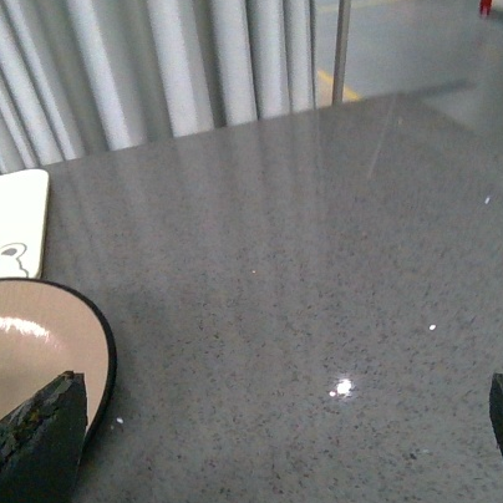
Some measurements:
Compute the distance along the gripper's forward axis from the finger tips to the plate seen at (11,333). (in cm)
20.5 centimetres

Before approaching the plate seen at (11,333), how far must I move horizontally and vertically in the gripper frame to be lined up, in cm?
16.8 centimetres left / 13.9 centimetres down

